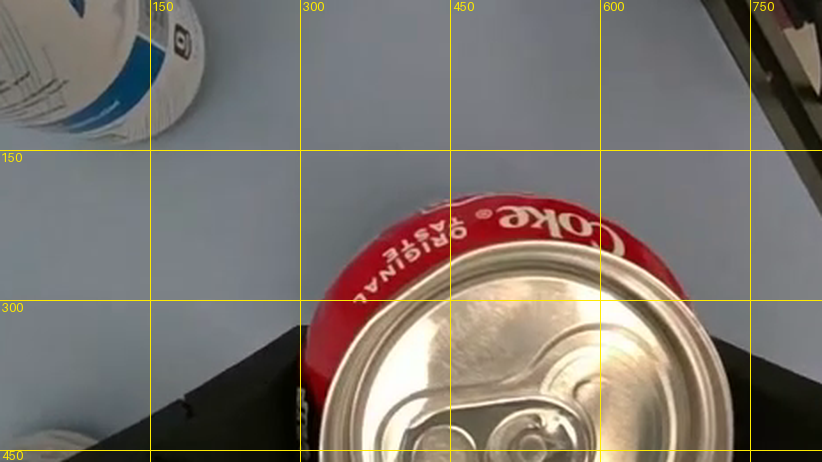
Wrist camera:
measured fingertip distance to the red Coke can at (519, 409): 0.040 meters
